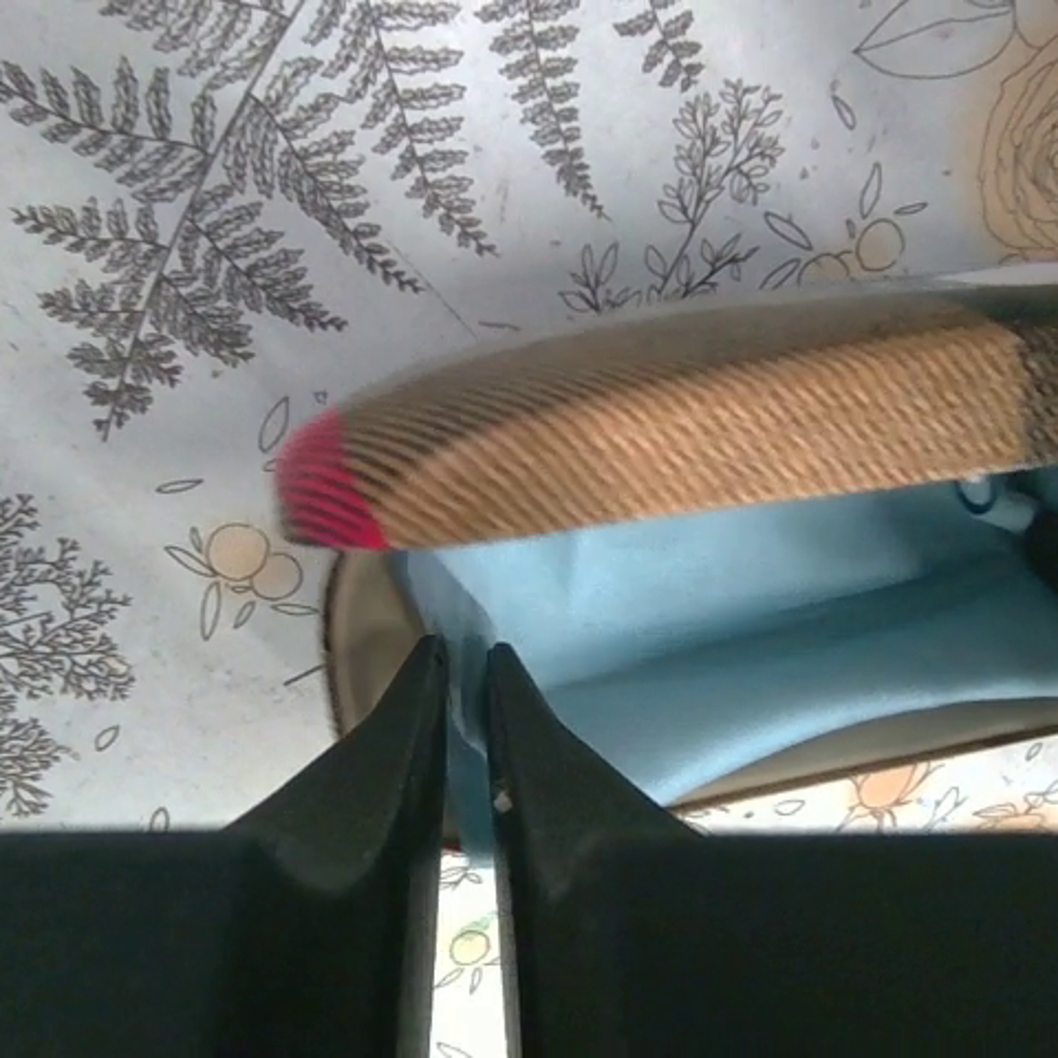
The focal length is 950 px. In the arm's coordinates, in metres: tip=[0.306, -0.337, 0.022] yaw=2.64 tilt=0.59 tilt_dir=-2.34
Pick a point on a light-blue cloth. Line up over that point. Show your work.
Light-blue cloth: pixel (721, 633)
Going straight down, the gripper lands at: (464, 645)
Gap right in the image ≈ 0.046 m
Gap up in the image ≈ -0.002 m
Image right, in the arm's axes = (cos(yaw), sin(yaw)) = (cos(2.64), sin(2.64)) = (-0.877, 0.481)
Image up, in the arm's axes = (-sin(yaw), cos(yaw)) = (-0.481, -0.877)
Move = gap right × image right + gap up × image up = 0.046 × (-0.877, 0.481) + (-0.002) × (-0.481, -0.877) = (-0.039, 0.024) m
New position = tip + move = (0.306, -0.337) + (-0.039, 0.024) = (0.267, -0.313) m
Length of the move = √((-0.039)² + 0.024²) = 0.046 m
Lined up already (within 0.02 m)? 0.046 ≥ 0.02, so no
